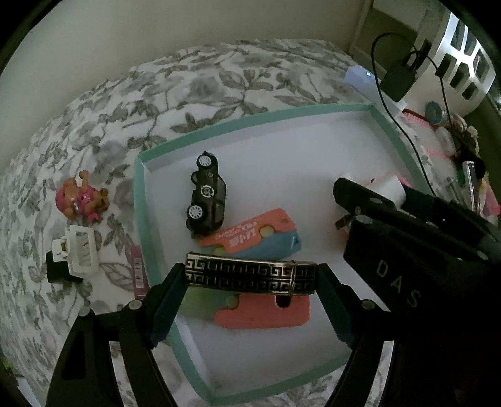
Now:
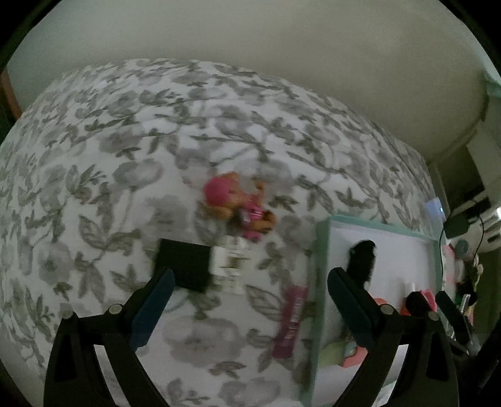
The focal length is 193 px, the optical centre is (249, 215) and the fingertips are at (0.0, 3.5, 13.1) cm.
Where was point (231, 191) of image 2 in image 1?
[64, 193]
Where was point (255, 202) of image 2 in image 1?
[81, 190]
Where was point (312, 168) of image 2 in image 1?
[143, 124]
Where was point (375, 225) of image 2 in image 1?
[209, 131]
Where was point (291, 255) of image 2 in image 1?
[129, 217]
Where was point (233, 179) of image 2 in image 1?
[68, 184]
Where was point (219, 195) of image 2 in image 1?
[60, 201]
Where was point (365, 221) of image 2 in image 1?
[189, 135]
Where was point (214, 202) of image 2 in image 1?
[61, 208]
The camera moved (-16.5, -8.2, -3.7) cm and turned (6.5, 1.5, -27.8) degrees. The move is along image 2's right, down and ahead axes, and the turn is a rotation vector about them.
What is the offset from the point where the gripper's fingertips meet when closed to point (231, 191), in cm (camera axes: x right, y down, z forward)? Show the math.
Match in image 1: (64, 193)
Lens distortion: too large to triangulate
Estimated depth: about 17.9 cm
Right of the camera = (x - centre x) * depth / focal length = (231 - 249) * 17.9 / 193 = -1.7 cm
Down from the camera = (y - centre y) * depth / focal length = (191 - 215) * 17.9 / 193 = -2.2 cm
From the fingertips = (right, down, depth) - fingertips = (-1.7, -2.2, 17.9) - (0.0, 3.5, 13.1) = (-1.7, -5.7, 4.8) cm
Between the fingers? no
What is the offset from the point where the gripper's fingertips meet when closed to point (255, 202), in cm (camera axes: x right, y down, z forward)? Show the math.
Match in image 1: (81, 190)
Lens distortion: too large to triangulate
Estimated depth: about 19.1 cm
Right of the camera = (x - centre x) * depth / focal length = (255 - 249) * 19.1 / 193 = 0.6 cm
Down from the camera = (y - centre y) * depth / focal length = (202 - 215) * 19.1 / 193 = -1.3 cm
From the fingertips = (right, down, depth) - fingertips = (0.6, -1.3, 19.1) - (0.0, 3.5, 13.1) = (0.6, -4.8, 6.0) cm
Between the fingers? no
